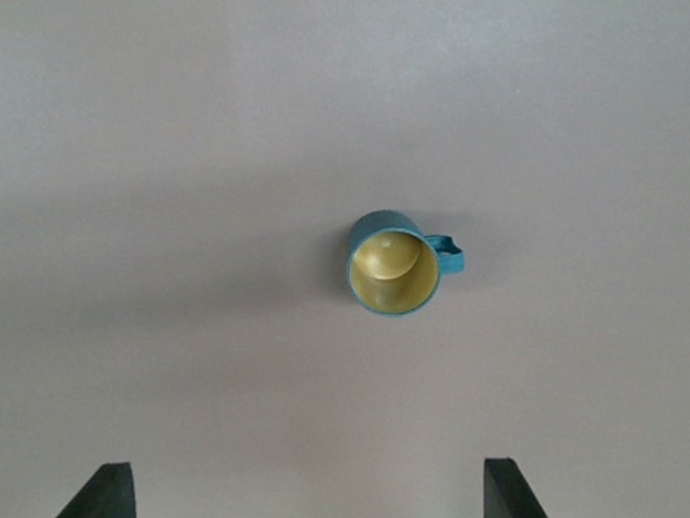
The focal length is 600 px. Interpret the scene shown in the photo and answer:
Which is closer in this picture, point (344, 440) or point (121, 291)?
point (121, 291)

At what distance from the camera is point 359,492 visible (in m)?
0.695

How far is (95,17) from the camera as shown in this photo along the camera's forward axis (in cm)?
55.0

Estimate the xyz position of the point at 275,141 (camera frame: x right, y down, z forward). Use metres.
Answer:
(-0.068, -0.115, 0.582)

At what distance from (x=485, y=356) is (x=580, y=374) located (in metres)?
0.109

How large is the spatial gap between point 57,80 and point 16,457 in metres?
0.430

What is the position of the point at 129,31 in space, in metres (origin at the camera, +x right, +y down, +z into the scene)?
(-0.202, -0.214, 0.553)

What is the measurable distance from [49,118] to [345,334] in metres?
0.367

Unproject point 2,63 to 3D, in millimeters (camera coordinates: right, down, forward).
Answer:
(-326, -186, 561)

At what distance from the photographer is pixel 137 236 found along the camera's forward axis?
0.609m

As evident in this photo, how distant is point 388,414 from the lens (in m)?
0.666

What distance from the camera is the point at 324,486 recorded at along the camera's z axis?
69.3cm

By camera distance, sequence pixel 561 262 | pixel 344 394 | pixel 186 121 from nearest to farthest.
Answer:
pixel 186 121 < pixel 561 262 < pixel 344 394

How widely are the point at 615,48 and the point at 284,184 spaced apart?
0.343 meters

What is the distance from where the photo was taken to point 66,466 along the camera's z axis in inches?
26.98

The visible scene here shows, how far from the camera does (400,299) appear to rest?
0.563 m

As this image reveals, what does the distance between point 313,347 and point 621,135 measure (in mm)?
381

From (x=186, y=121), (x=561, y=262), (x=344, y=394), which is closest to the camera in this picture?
(x=186, y=121)

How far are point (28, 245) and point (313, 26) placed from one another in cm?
36.5

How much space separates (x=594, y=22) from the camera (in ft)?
1.803

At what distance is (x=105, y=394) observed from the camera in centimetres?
65.9

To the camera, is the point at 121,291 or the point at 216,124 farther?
the point at 121,291

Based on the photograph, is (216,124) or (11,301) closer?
(216,124)
